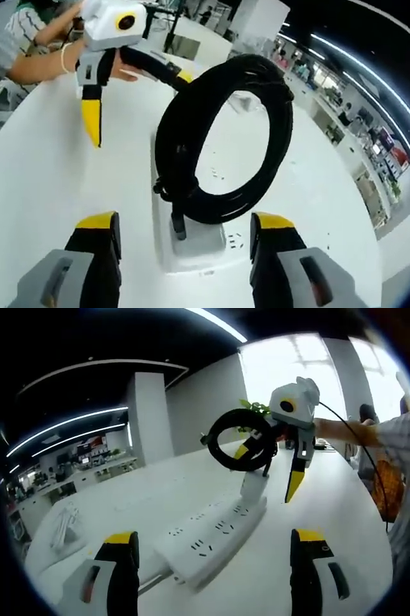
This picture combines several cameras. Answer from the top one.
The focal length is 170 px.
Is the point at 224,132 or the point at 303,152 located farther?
the point at 303,152

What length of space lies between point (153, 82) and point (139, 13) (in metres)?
0.24

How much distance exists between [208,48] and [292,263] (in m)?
2.24

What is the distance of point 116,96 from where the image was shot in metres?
0.28

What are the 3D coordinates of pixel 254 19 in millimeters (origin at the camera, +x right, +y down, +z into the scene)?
(1452, -3484, 3351)

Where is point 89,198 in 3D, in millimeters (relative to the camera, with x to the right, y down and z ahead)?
(-128, 53, 155)

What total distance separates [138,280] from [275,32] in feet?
17.33

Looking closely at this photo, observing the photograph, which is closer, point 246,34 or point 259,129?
point 259,129

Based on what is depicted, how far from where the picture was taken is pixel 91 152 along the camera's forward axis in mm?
192

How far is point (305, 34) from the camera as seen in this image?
348.7 centimetres

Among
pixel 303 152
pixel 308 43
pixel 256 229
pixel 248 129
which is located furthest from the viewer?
pixel 308 43

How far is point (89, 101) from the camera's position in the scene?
0.14m

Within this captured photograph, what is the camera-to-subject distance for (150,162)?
229 mm

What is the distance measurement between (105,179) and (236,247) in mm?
189

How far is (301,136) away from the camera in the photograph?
1.946 feet

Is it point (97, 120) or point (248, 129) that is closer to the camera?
point (97, 120)

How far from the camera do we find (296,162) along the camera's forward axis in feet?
1.41

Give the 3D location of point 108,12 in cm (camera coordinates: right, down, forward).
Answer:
(-10.6, -16.0, 11.8)

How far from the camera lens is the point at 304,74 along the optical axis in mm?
3585

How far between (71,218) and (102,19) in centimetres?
22.8

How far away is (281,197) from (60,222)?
0.35m

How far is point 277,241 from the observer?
0.256 feet

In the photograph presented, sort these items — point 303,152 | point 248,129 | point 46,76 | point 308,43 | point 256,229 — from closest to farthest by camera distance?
point 256,229 → point 46,76 → point 248,129 → point 303,152 → point 308,43
